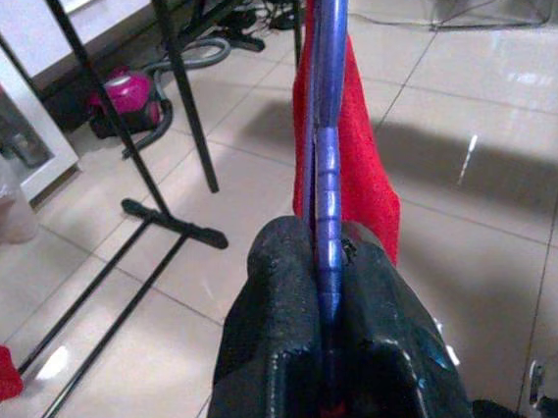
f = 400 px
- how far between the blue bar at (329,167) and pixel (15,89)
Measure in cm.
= 117.7
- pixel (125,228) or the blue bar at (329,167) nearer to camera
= blue bar at (329,167)
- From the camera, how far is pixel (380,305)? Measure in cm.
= 6.2
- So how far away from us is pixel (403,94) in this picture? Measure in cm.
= 133.7
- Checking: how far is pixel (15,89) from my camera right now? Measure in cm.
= 99.5
